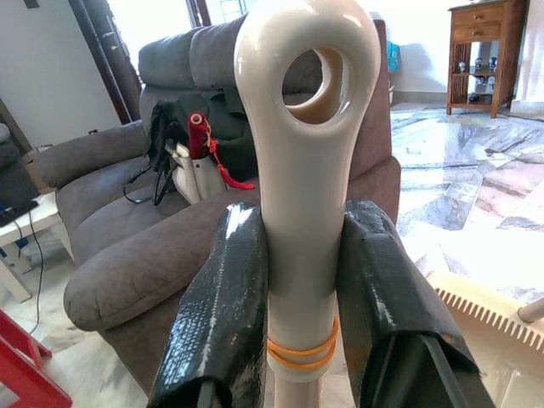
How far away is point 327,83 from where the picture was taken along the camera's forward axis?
8.6 cm

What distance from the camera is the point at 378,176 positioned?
942 mm

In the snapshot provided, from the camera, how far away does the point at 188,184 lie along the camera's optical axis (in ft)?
3.10

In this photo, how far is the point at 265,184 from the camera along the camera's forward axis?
7.9 centimetres

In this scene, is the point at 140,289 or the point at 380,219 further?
the point at 140,289

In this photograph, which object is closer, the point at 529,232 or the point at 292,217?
the point at 292,217

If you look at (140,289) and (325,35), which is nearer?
(325,35)

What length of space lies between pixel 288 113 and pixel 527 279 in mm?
1266

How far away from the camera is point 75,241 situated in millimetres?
1084

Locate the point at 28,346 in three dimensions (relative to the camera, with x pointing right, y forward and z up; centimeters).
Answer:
(-78.2, 110.9, -45.7)

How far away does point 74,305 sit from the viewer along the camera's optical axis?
0.61 m

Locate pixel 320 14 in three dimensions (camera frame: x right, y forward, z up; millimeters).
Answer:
(8, 60, 33)

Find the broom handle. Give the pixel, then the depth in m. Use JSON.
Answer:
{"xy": [301, 221], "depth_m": 0.078}

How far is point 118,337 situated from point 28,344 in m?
0.73

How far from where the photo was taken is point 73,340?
124.2 cm

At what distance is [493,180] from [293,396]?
1.73m

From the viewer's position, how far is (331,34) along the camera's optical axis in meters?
0.06

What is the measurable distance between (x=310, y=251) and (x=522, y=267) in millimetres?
1282
